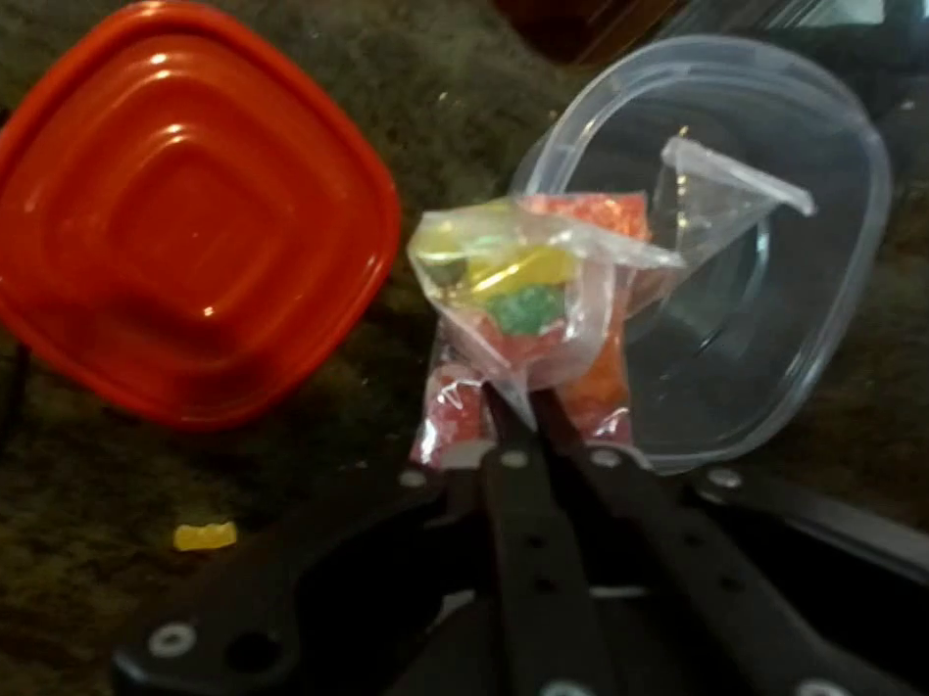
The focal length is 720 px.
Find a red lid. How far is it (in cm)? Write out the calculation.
Position in the image: (170, 226)
Opposite edges: (25, 98), (335, 344)
Apparent size = √((335 − 25)² + (344 − 98)²) = 396 px
Real size ≈ 15.5 cm
Depth = focal length × real size ÷ apparent size = 720 × 15.5 ÷ 396 = 28.2 cm
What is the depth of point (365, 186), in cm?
30.9
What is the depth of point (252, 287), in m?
0.32
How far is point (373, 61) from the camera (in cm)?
30.2
